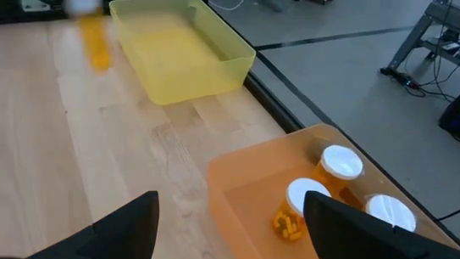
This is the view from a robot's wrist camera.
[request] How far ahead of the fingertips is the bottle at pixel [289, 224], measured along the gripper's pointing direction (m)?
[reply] 0.168 meters
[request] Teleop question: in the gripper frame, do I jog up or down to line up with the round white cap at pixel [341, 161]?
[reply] down
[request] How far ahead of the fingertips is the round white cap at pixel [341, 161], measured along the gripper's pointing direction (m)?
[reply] 0.188 meters
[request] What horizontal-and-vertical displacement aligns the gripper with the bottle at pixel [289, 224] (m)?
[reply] 0.086 meters right and 0.129 meters down
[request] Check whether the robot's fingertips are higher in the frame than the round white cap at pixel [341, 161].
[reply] no
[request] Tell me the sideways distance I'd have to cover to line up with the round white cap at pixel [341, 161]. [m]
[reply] 0.143 meters right
